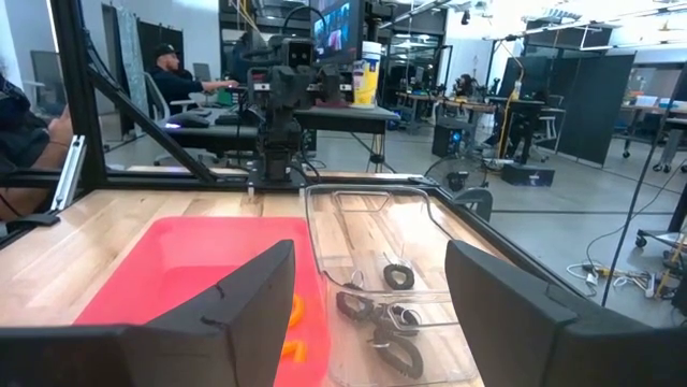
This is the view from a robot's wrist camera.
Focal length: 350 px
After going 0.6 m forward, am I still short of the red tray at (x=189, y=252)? nope
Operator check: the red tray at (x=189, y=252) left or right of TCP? left
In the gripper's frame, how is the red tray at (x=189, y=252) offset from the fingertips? left 0.204 m, down 0.168 m and forward 0.293 m
